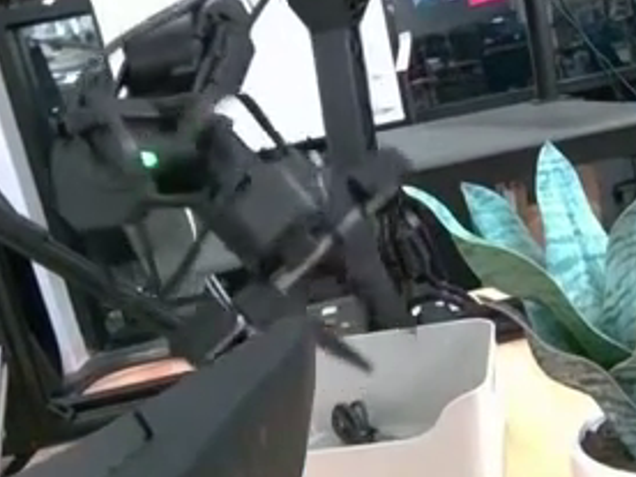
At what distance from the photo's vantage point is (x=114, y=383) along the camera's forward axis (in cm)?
85.9

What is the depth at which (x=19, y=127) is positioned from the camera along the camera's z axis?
3688 millimetres

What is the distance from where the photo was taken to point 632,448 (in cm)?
36.8

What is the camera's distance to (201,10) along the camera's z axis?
0.512 meters

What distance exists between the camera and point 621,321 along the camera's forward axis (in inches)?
13.77

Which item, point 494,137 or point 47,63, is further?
point 47,63

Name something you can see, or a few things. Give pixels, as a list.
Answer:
- white bin [406,427]

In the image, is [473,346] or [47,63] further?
[47,63]

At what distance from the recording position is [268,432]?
8.5cm

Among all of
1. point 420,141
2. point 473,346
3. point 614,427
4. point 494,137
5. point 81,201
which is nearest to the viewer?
point 614,427

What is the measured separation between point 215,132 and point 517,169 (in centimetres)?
71.3

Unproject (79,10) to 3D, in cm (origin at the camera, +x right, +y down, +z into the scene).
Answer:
(-106.9, -104.7, 356.4)

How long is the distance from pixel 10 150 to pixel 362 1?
127.00 inches

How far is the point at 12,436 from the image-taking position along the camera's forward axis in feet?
2.478

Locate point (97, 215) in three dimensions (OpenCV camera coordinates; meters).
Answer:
(-0.124, -0.014, 0.452)

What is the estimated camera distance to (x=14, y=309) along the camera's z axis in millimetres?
743

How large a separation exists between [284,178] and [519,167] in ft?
2.232

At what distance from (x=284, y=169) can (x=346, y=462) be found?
193mm
